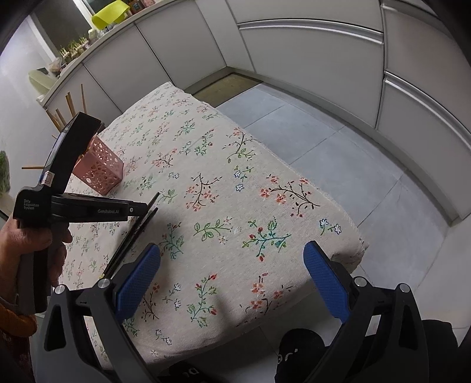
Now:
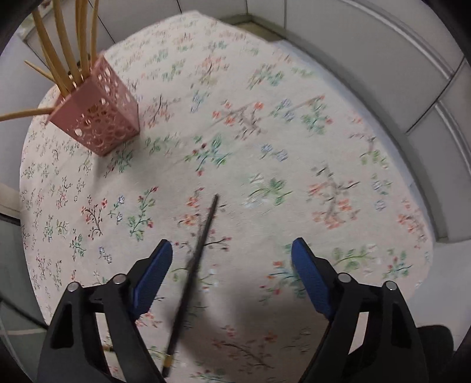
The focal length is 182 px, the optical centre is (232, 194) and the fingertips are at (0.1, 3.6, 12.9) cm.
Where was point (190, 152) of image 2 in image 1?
[139, 185]
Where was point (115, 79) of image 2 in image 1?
[106, 149]
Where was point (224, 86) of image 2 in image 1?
[162, 143]
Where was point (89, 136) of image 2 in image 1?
[94, 182]
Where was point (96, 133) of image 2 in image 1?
[98, 181]
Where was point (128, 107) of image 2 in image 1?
[115, 165]
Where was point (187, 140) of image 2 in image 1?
[139, 179]
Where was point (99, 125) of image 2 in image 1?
[99, 176]
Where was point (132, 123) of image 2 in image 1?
[117, 175]
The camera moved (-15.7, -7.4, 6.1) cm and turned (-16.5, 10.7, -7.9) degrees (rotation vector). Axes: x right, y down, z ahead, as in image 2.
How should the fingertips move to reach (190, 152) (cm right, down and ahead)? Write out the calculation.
Match in image 1: (139, 185)
Lens distortion: too large to triangulate
Depth ≈ 16.6 cm
Right of the camera ≈ -4.0 cm
Down from the camera ≈ -4.0 cm
From the fingertips = (right, down, depth) - fingertips = (-4.0, -4.0, 16.6) - (0.1, 3.6, 12.9) = (-4.1, -7.6, 3.7) cm
Would the fingertips close on that exact spot? no
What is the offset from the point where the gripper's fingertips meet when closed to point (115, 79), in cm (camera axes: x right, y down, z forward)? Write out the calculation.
Match in image 1: (106, 149)
Lens distortion: too large to triangulate
Depth ≈ 14.4 cm
Right of the camera ≈ -13.5 cm
Down from the camera ≈ -13.3 cm
From the fingertips = (right, down, depth) - fingertips = (-13.5, -13.3, 14.4) - (0.1, 3.6, 12.9) = (-13.6, -16.9, 1.5) cm
Would the fingertips close on that exact spot? no
